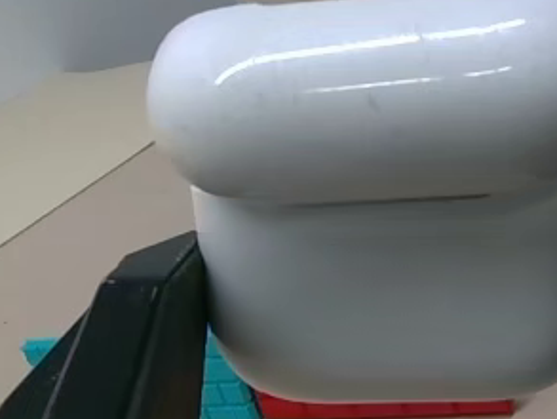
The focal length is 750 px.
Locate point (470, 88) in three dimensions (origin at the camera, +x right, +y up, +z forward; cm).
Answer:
(1.8, 1.1, 7.0)

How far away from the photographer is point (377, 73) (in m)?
0.072

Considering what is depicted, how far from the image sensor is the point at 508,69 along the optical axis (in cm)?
7.0

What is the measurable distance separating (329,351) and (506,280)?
2.2 cm

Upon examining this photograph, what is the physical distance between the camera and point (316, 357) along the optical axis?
8.8 cm

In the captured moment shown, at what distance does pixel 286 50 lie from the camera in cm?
7.5

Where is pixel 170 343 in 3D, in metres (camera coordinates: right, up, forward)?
(-0.011, -0.014, 0.079)

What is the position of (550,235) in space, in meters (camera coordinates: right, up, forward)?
(0.030, -0.003, 0.080)

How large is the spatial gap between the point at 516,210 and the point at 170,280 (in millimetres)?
38

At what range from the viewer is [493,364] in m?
0.085

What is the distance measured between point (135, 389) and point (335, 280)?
0.027 metres

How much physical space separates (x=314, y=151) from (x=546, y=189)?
0.026 meters

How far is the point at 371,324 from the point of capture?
0.282 ft

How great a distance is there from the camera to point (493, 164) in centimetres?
7.3

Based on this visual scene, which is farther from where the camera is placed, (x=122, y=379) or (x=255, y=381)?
(x=255, y=381)

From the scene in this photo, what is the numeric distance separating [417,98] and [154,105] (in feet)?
0.090

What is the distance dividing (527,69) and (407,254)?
0.95 inches

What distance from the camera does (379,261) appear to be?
83 mm

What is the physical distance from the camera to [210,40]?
7.8 cm
